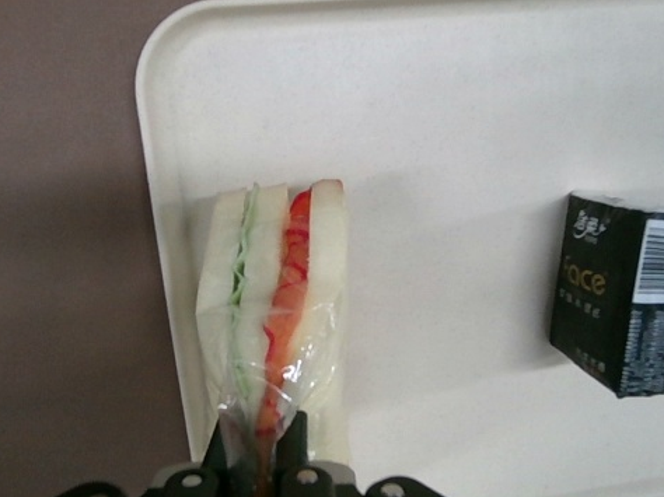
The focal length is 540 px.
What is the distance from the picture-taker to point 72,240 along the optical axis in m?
0.230

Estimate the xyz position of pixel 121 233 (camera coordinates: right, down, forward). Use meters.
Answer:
(-0.090, -0.007, 0.232)

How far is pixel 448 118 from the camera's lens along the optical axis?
236 mm

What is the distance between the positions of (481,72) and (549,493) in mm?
216

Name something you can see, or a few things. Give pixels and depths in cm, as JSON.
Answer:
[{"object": "cream tray", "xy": [443, 77], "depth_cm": 23.2}, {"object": "small black box", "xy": [622, 291], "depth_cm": 20.0}, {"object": "sandwich", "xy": [272, 304], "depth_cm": 15.4}]

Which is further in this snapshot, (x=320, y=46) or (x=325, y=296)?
(x=320, y=46)

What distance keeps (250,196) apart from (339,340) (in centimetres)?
6.1

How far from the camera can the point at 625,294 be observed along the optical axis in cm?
19.8

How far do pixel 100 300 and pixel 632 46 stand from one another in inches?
10.31

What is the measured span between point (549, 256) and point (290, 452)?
0.174 meters

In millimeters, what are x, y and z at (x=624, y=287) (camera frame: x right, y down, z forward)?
(108, 14, 199)

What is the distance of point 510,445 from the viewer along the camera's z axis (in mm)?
275

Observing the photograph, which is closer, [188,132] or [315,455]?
[315,455]

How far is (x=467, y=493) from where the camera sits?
0.278 metres

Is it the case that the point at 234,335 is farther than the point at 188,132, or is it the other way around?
the point at 188,132

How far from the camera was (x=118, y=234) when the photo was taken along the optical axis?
0.761 ft

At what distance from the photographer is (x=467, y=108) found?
0.775ft

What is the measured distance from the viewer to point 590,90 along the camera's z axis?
0.790 feet
